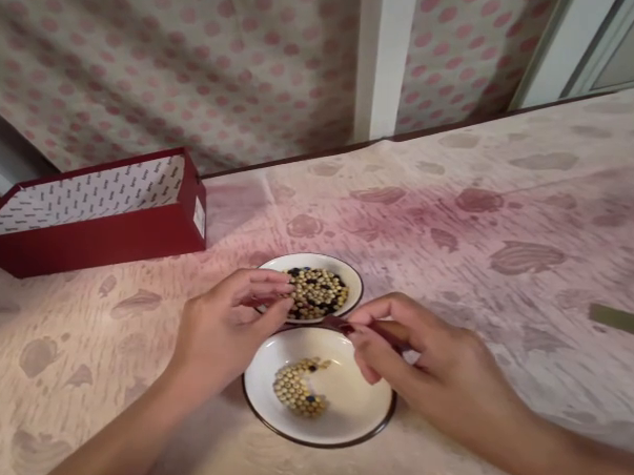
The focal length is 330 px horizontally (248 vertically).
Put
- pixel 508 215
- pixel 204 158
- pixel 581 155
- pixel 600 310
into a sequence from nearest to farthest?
pixel 600 310 < pixel 508 215 < pixel 581 155 < pixel 204 158

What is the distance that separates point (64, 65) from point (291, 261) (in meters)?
0.621

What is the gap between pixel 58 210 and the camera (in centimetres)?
52.2

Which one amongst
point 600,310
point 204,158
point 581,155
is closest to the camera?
point 600,310

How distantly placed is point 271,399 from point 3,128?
39.26 inches

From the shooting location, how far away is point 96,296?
1.234ft

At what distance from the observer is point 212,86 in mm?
646

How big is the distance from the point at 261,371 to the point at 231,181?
45.1 centimetres

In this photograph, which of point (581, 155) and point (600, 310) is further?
point (581, 155)

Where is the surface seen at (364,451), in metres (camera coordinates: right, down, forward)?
(0.034, 0.212, 0.256)

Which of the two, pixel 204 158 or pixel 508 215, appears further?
pixel 204 158

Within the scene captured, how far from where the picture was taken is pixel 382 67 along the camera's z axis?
1.912ft

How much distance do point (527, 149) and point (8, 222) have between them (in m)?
0.803

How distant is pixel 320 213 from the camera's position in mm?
497

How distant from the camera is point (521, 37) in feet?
2.347

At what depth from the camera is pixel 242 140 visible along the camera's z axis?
737 mm

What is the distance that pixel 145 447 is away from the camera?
7.46 inches

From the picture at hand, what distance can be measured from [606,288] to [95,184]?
669 millimetres

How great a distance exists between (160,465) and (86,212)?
1.793ft

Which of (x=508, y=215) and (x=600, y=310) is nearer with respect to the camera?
(x=600, y=310)

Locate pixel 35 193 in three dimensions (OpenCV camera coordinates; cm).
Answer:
(-49.9, -11.3, 48.3)

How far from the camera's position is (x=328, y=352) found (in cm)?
30.9

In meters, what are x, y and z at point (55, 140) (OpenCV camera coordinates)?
(-0.557, -0.291, 0.601)
